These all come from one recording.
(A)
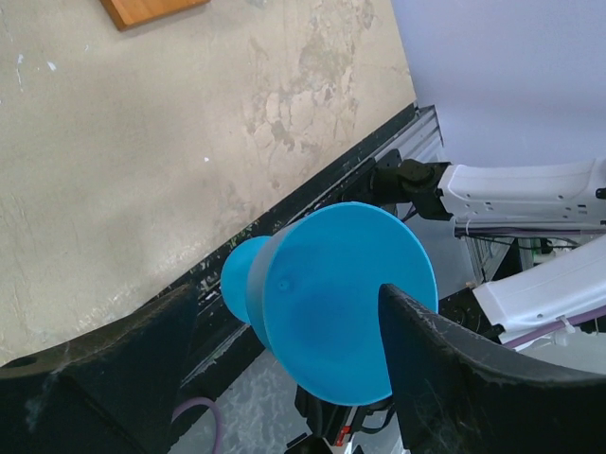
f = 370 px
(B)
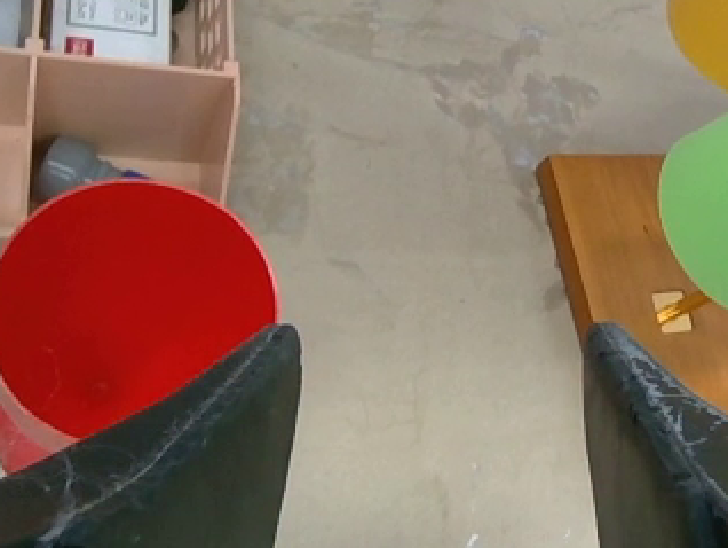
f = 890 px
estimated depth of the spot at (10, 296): 11.2 inches.
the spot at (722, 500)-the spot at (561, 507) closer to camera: The spot at (722, 500).
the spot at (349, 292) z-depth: 19.0 inches.
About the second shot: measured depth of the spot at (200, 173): 18.2 inches.
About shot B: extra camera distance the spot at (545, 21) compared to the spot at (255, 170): 4.3 inches.
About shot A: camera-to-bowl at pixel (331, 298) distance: 7.5 inches.
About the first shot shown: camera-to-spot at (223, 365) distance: 17.3 inches.
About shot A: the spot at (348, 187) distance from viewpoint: 23.9 inches.
